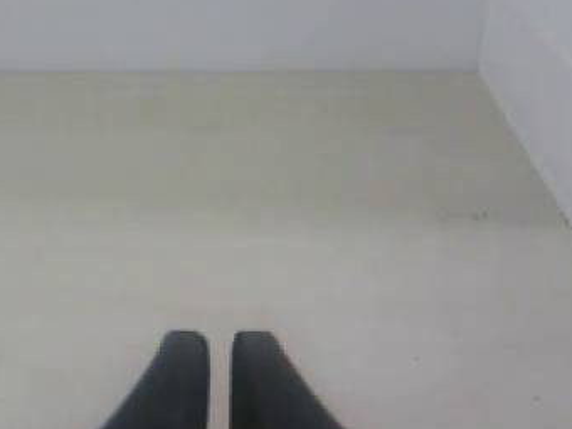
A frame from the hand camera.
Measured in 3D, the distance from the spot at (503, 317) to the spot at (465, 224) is 0.079 metres.
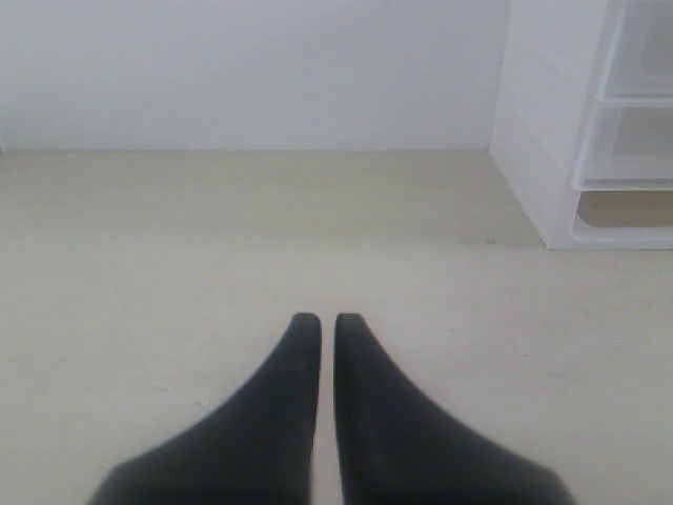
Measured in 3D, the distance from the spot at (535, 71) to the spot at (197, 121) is 0.385 metres.
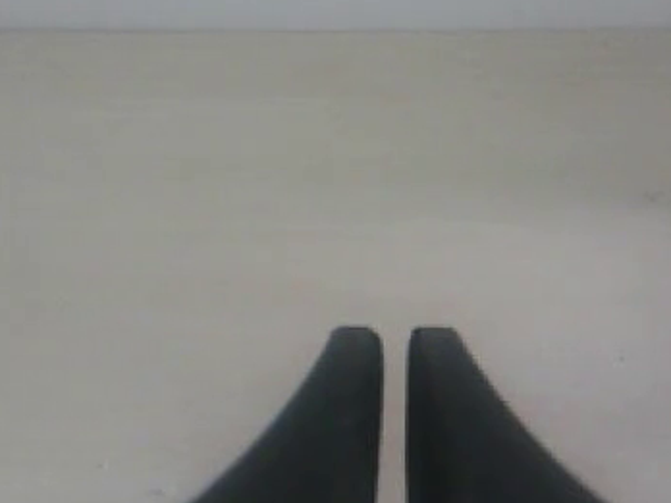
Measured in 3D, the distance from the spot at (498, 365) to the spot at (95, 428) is 0.152 metres.
